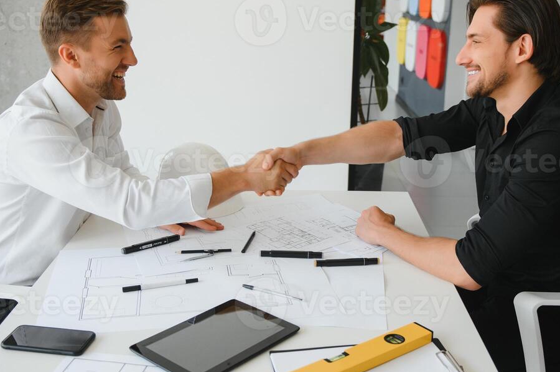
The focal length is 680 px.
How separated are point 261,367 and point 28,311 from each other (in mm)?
564

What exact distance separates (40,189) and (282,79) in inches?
69.2

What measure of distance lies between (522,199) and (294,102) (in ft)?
6.34

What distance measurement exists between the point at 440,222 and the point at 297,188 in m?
0.84

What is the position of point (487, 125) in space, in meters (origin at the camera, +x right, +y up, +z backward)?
(0.68, 0.20, -2.18)

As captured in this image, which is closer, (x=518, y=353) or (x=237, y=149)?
(x=518, y=353)

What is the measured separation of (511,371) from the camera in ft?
5.85

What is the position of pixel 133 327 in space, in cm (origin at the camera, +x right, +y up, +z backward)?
(-31, -30, -143)

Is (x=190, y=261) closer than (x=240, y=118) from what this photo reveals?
Yes

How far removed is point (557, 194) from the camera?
1.67 metres

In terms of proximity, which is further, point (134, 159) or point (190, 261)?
point (134, 159)

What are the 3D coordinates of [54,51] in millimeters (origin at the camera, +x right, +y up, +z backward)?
(-705, 421, -2138)

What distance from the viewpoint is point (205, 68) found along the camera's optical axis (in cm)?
344

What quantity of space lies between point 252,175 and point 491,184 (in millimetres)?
712

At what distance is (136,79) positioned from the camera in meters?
3.45

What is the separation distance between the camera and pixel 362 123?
364cm

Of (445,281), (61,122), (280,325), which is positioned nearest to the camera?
(280,325)

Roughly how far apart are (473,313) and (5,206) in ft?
4.55

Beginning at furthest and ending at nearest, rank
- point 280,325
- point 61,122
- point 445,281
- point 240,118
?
point 240,118 → point 61,122 → point 445,281 → point 280,325

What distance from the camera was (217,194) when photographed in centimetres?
194

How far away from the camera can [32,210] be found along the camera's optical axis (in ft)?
6.59

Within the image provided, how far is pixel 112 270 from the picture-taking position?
1732 mm

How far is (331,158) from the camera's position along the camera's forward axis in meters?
2.38
